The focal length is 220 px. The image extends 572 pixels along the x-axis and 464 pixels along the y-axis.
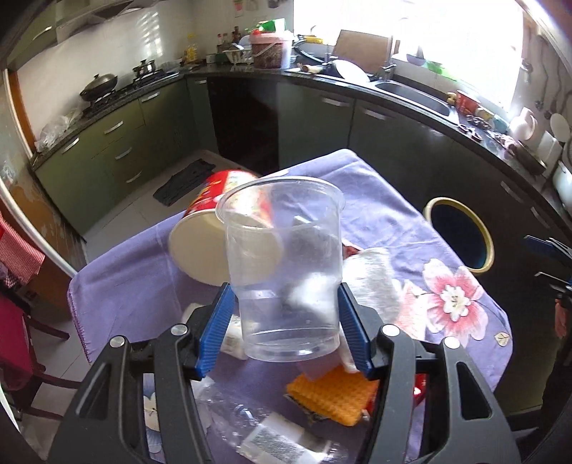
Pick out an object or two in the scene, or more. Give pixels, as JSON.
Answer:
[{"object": "red noodle cup", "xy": [211, 236]}, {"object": "orange net", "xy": [333, 396]}, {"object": "clear plastic cup", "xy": [284, 264]}]

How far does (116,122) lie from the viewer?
3.338 ft

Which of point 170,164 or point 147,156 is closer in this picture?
point 147,156

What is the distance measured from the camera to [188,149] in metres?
1.652

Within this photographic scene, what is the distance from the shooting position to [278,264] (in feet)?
0.344

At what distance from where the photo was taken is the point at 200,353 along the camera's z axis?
0.218 feet

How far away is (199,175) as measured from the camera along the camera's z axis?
1.638 metres

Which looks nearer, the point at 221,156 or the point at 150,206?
the point at 150,206

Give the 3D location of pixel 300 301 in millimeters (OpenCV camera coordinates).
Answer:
(8, 33, 103)

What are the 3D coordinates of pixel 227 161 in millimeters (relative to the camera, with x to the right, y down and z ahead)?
(-455, -586, 1661)

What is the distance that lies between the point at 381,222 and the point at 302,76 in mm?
812

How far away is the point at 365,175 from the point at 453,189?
55.6 cm

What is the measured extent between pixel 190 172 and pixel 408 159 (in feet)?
5.178

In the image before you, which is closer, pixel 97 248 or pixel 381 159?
pixel 381 159

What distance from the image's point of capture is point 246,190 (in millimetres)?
111

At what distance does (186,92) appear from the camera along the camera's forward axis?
4.303ft

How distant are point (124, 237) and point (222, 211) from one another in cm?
159.0

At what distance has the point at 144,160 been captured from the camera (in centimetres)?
137.0
